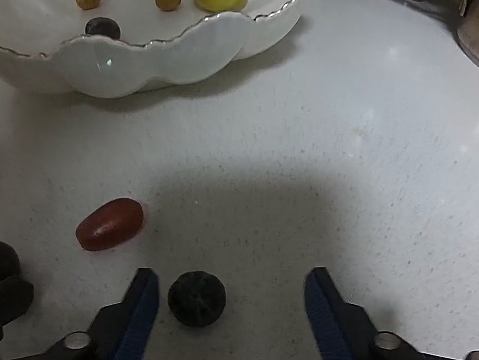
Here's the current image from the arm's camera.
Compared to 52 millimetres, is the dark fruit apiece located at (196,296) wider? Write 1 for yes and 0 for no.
0
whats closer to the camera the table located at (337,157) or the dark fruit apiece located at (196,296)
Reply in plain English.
That's the dark fruit apiece.
